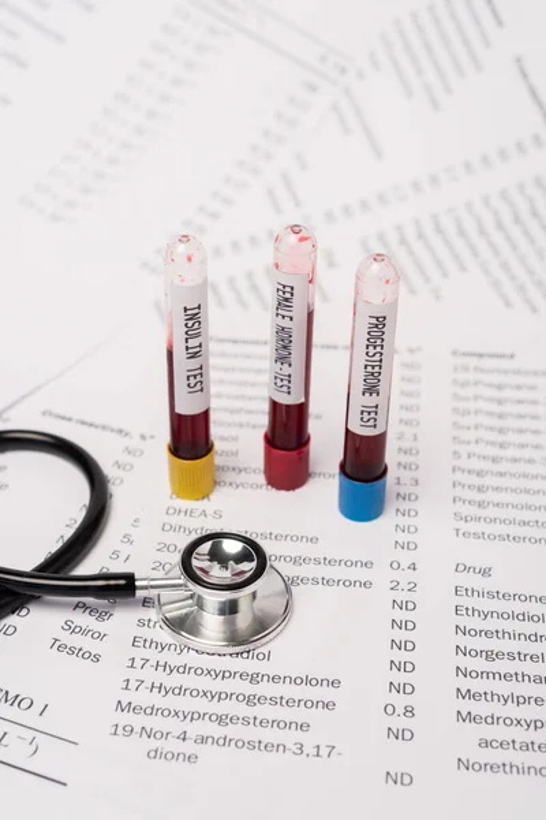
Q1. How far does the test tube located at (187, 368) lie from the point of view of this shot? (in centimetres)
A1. approx. 50.0 centimetres

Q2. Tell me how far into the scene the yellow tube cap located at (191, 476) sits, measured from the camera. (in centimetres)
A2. approx. 52.1 centimetres

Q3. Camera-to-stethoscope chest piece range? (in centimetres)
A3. approx. 46.6 centimetres

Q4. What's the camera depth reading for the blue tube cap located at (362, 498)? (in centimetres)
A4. approx. 51.1 centimetres

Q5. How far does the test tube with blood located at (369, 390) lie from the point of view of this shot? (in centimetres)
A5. approx. 49.1 centimetres

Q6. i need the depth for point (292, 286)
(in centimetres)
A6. approx. 48.9 centimetres

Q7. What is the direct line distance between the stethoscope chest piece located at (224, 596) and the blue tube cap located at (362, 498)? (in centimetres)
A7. approx. 6.8 centimetres

